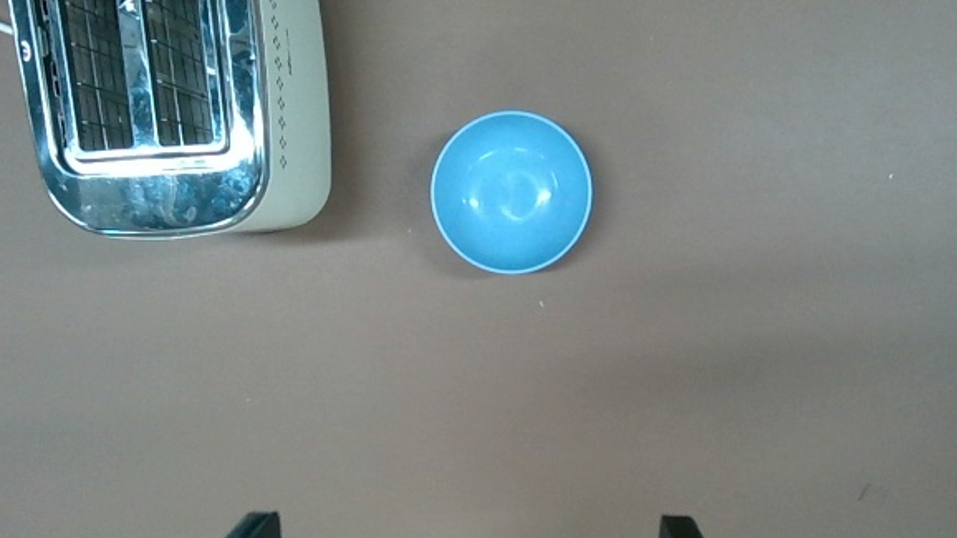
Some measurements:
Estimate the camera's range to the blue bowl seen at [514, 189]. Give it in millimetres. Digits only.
570
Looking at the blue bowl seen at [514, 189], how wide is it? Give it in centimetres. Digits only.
13.8
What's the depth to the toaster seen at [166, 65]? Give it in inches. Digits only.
16.7
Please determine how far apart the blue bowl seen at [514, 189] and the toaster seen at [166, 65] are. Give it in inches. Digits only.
11.0
